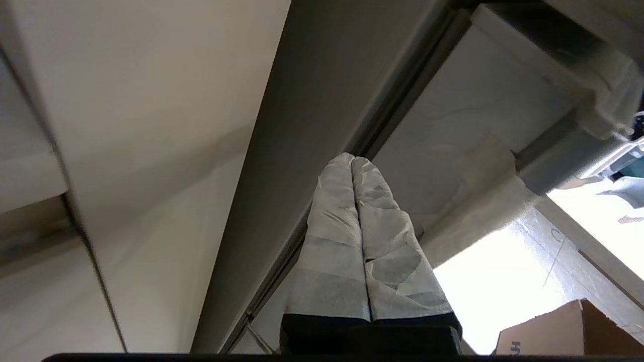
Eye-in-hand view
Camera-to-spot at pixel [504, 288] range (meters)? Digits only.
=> 1.49
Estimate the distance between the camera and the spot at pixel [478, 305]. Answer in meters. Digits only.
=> 1.44
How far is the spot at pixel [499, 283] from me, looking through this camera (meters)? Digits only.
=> 1.50
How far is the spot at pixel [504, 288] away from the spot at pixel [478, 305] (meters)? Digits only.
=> 0.17
